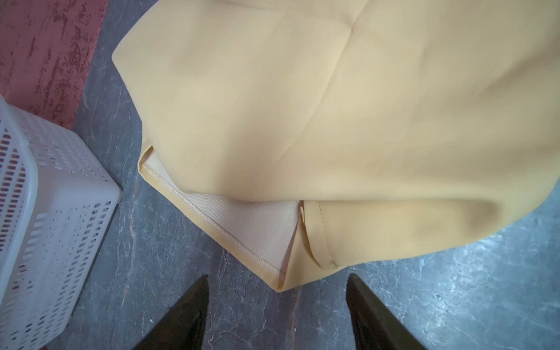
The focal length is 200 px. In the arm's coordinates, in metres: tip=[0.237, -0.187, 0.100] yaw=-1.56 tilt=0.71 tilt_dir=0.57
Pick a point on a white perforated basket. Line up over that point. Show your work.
White perforated basket: at (59, 191)
Where the gripper would land: (314, 249)
Offset right in the picture ≈ -0.279 m
Offset up in the picture ≈ 0.047 m
Picture right, in the arm's axes = (cos(yaw), sin(yaw)) = (cos(-1.56), sin(-1.56)) = (0.011, -1.000)
Picture up, in the arm's axes = (-sin(yaw), cos(yaw)) = (1.000, 0.011)
Move = offset right * picture right + offset up * picture up = -0.279 * (0.011, -1.000) + 0.047 * (1.000, 0.011) = (0.044, 0.280) m
Target = tip + move = (0.237, -0.187) + (0.044, 0.280) = (0.281, 0.093) m
Distance to move = sqrt(0.044^2 + 0.280^2) = 0.283 m
Lined up to begin with (within 0.02 m)? 0.283 >= 0.02, so no
